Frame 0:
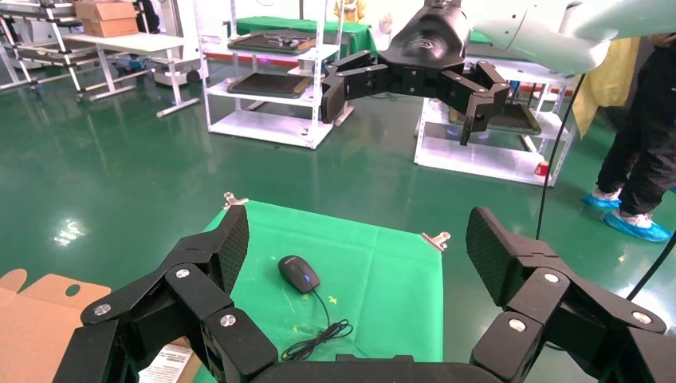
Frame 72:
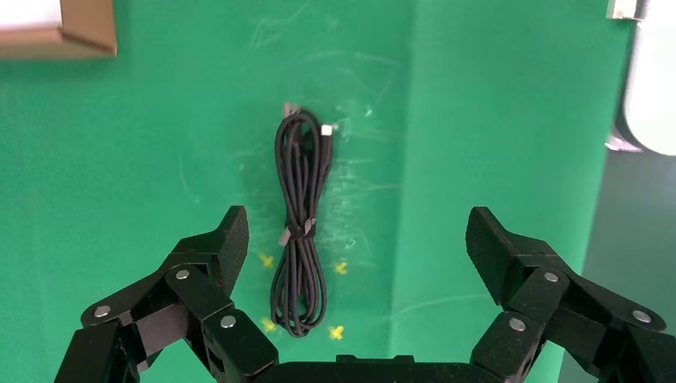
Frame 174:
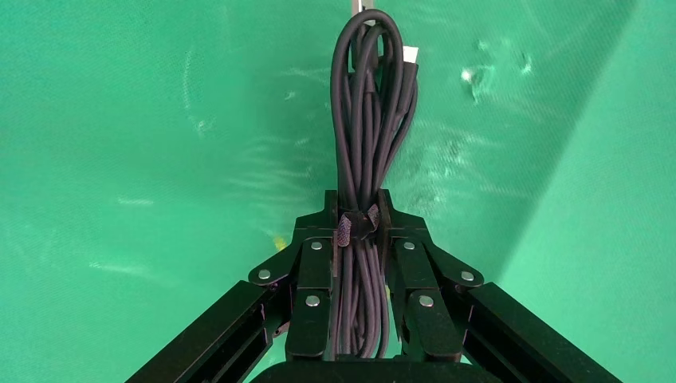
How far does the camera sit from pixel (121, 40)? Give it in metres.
0.177

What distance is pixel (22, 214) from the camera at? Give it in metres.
0.200

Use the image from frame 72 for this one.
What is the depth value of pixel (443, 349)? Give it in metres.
0.308

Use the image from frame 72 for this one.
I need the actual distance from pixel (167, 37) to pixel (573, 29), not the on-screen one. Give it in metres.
0.315

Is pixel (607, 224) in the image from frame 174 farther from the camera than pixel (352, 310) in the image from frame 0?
no

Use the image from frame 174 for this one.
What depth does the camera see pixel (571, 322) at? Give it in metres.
0.198

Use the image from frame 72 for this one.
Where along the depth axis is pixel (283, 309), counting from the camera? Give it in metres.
0.302

